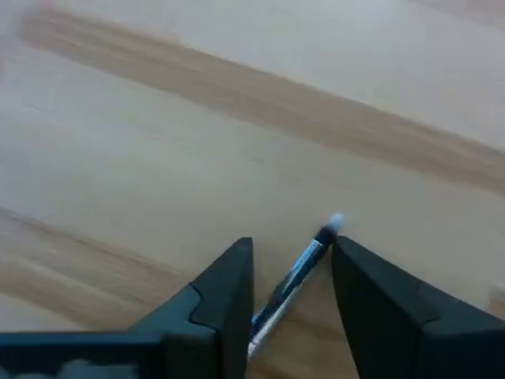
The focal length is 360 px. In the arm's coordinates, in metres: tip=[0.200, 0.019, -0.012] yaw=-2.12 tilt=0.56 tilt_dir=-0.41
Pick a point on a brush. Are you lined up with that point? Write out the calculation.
Brush: pixel (294, 278)
Spot straight below the gripper: (299, 254)
Gap right in the picture ≈ -0.001 m
Gap up in the picture ≈ -0.008 m
Picture right, in the arm's axes = (cos(yaw), sin(yaw)) = (cos(-2.12), sin(-2.12)) = (-0.522, -0.853)
Picture up, in the arm's axes = (-sin(yaw), cos(yaw)) = (0.853, -0.522)
Move = gap right × picture right + gap up × picture up = -0.001 × (-0.522, -0.853) + (-0.008) × (0.853, -0.522) = (-0.006, 0.005) m
Goal = tip + move = (0.200, 0.019) + (-0.006, 0.005) = (0.194, 0.024) m
Length of the move = √((-0.006)² + 0.005²) = 0.008 m
Lined up (within 0.02 m)? 0.008 < 0.02, so yes
